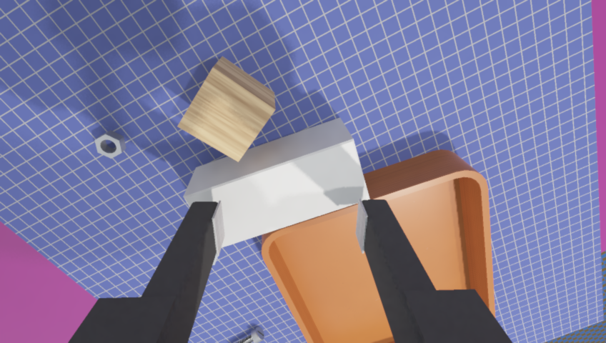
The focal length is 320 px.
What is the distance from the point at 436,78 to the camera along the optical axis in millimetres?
188

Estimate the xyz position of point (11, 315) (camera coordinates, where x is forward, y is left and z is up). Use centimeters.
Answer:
(24.2, 21.8, -10.8)

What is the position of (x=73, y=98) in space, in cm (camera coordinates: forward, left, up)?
(17.4, 12.3, 3.9)

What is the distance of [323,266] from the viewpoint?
9.58 inches

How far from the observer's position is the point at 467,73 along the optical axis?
0.19 meters

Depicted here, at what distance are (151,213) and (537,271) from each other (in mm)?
309

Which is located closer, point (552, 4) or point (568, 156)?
point (552, 4)

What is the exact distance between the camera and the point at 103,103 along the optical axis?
0.18m

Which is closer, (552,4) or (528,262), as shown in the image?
(552,4)

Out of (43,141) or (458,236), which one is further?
(458,236)

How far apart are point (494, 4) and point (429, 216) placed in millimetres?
135

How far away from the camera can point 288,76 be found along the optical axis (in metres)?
0.18

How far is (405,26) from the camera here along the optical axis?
173 mm

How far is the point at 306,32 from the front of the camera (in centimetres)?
16.9

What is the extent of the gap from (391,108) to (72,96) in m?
0.18

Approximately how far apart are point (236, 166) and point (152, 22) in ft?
0.27

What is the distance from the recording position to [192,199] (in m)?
0.17
